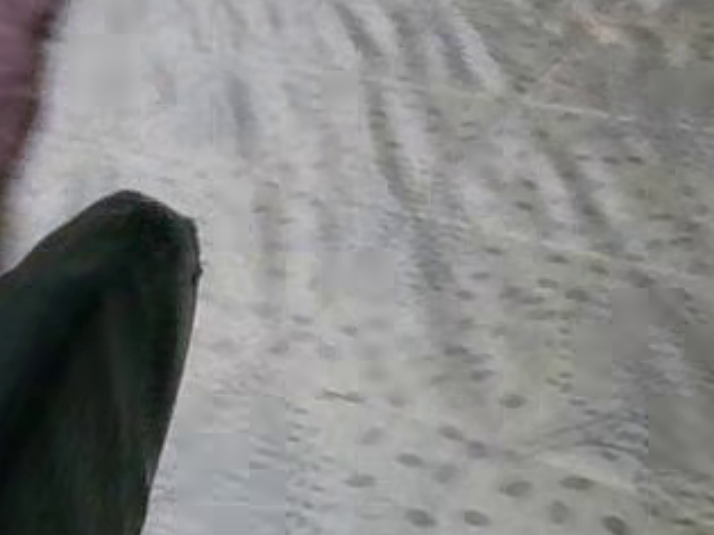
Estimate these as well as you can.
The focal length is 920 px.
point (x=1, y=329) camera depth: 71 millimeters
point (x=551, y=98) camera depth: 460 millimeters
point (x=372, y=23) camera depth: 571 millimeters
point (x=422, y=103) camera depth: 481 millimeters
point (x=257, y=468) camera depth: 311 millimeters
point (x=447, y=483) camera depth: 291 millimeters
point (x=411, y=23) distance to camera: 561 millimeters
